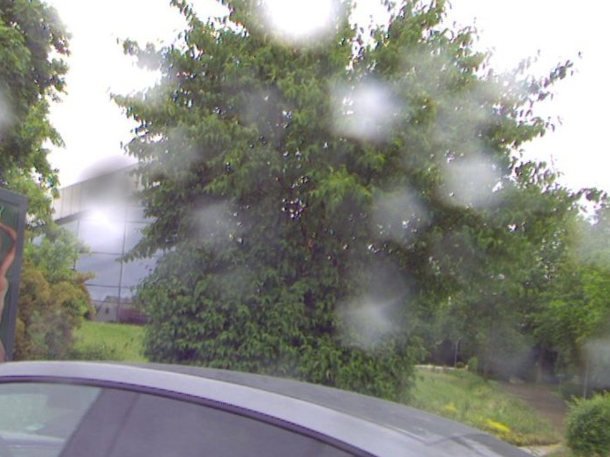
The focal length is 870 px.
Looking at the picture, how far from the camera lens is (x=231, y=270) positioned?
24.5 feet

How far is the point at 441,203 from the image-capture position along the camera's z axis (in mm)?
7885

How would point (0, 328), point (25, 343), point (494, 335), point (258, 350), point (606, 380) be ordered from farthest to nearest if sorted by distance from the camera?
point (494, 335)
point (606, 380)
point (25, 343)
point (0, 328)
point (258, 350)

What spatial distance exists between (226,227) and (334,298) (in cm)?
159

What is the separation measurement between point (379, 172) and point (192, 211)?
186 centimetres

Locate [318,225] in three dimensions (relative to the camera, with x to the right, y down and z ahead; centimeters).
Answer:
(10, -1, 733)

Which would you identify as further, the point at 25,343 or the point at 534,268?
the point at 25,343

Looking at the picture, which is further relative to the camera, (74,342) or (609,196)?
(74,342)

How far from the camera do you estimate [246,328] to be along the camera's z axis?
24.0 ft

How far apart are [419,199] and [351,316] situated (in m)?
1.24

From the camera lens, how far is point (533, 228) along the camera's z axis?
7.93 meters

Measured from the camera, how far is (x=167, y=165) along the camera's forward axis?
329 inches

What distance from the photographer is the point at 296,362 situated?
7184 mm

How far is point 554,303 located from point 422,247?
58395mm

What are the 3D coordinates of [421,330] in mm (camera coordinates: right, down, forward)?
(1061, 921, 8354)

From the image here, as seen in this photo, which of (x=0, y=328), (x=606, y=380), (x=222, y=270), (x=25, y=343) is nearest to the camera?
(x=222, y=270)

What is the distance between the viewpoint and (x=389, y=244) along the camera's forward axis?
26.6ft

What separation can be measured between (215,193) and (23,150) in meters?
7.38

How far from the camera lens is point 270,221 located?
7.47 metres

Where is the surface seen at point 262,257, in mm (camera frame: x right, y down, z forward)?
(-380, 246, 7662)

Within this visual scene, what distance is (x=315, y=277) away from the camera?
7.55 m

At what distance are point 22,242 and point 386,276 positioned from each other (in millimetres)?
3781
